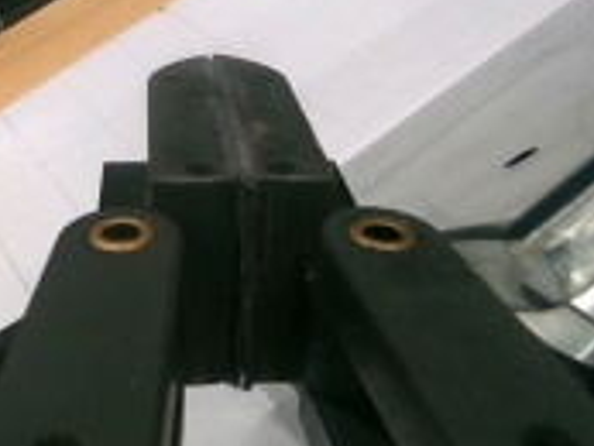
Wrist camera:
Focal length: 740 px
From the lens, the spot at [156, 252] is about 2.9 inches away.
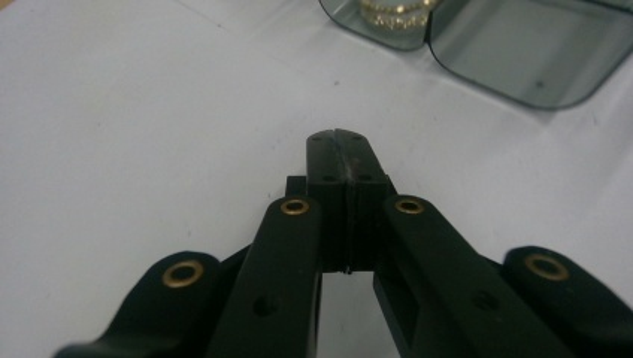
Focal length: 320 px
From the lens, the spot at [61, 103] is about 6.7 inches away.
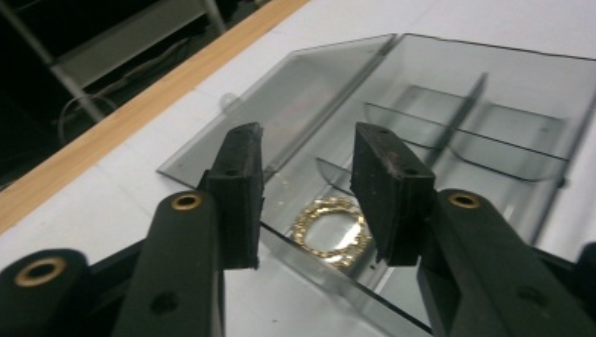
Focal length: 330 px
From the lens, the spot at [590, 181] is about 6.7 inches away.
